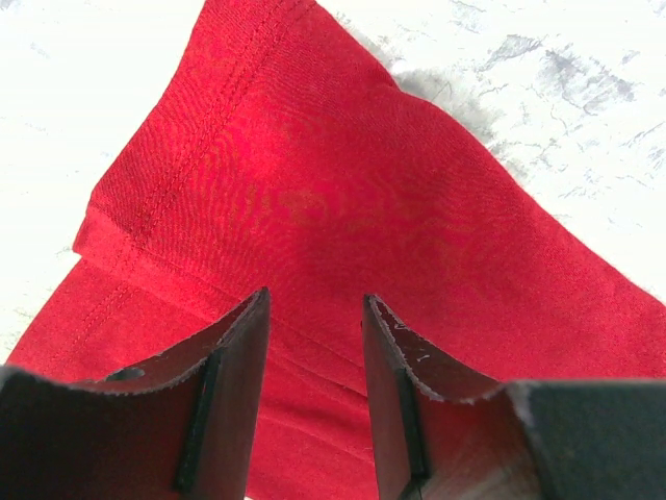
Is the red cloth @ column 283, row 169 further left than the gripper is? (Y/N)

Y

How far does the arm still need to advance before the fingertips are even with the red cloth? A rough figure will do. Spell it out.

two inches

